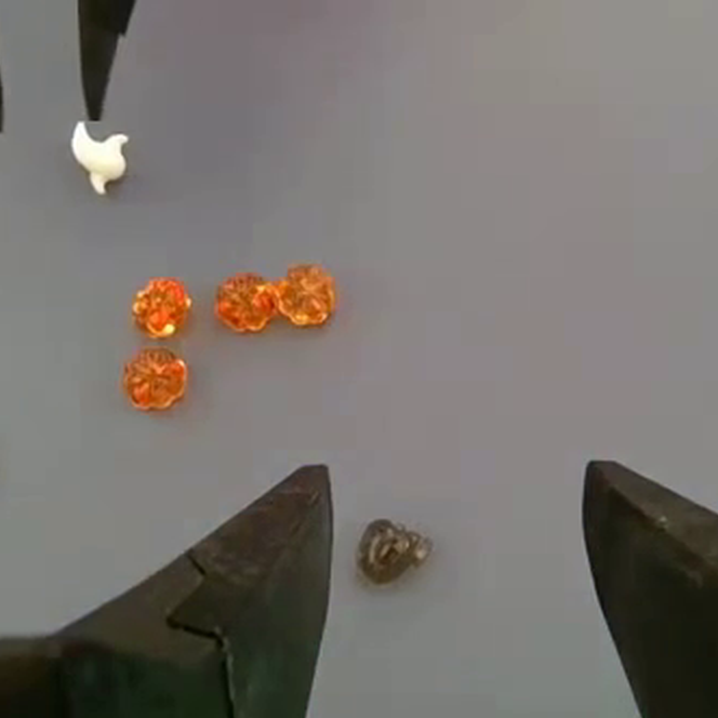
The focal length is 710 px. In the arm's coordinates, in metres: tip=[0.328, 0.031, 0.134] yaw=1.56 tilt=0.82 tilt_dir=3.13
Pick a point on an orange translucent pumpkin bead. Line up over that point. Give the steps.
Orange translucent pumpkin bead: pixel (154, 375)
Spot straight below the gripper: (419, 633)
Gap right in the picture ~ -0.095 m
Gap up in the picture ~ 0.087 m
Picture right, in the arm's axes = (cos(yaw), sin(yaw)) = (cos(1.56), sin(1.56)) = (0.011, 1.000)
Picture up, in the arm's axes = (-sin(yaw), cos(yaw)) = (-1.000, 0.011)
Move = gap right * picture right + gap up * picture up = -0.095 * (0.011, 1.000) + 0.087 * (-1.000, 0.011) = (-0.088, -0.094) m
Goal = tip + move = (0.328, 0.031) + (-0.088, -0.094) = (0.240, -0.063) m
Distance to move = sqrt((-0.088)**2 + (-0.094)**2) = 0.129 m
Lined up to begin with (within 0.02 m)? 0.129 >= 0.02, so no
